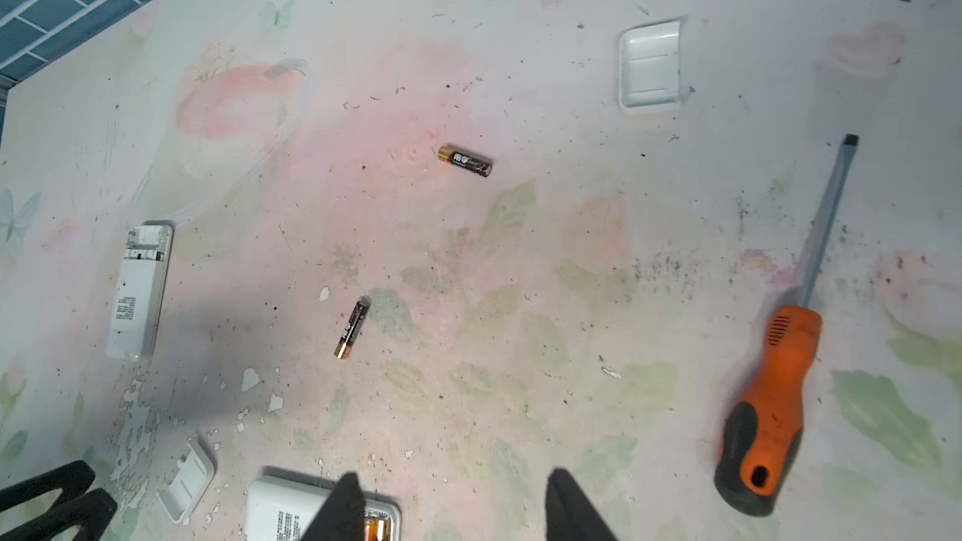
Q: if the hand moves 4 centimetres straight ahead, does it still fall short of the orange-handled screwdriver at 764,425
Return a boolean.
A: True
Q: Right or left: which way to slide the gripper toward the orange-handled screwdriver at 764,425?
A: Hmm, right.
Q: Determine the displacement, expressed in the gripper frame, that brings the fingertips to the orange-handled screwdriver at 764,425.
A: The gripper should go 15.9 centimetres to the right, 7.8 centimetres down and 8.8 centimetres forward.
